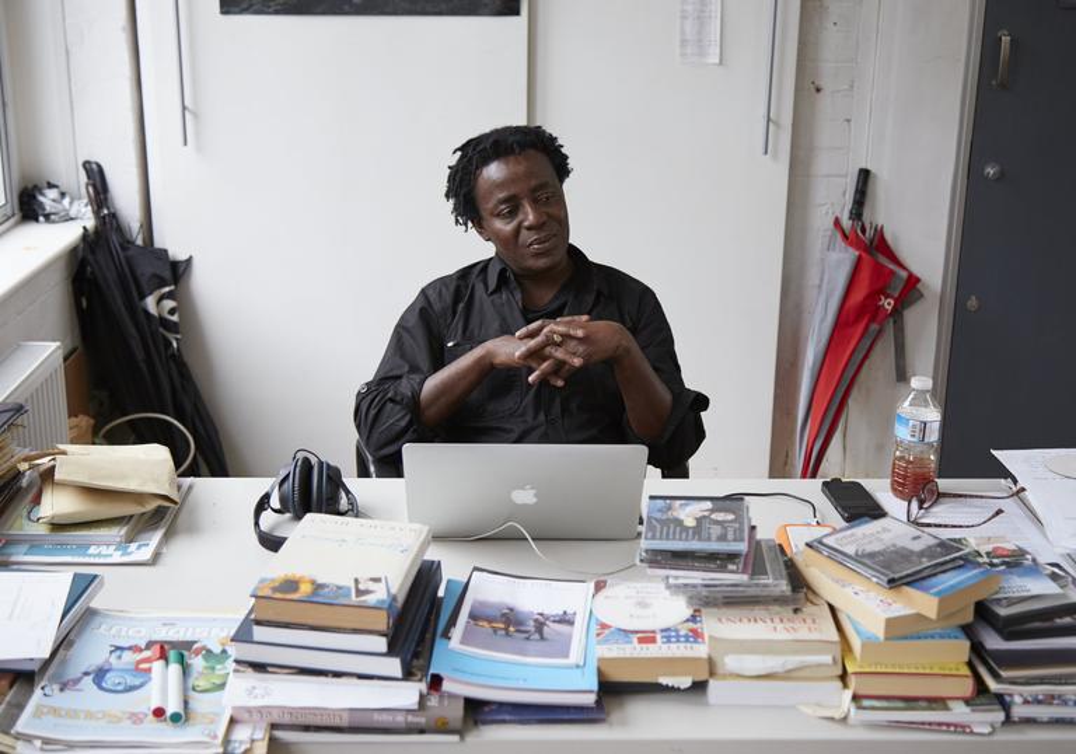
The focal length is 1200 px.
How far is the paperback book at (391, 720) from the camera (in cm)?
143.8
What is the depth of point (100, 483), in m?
1.894
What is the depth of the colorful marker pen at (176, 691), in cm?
146.7
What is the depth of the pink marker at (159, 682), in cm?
148.2
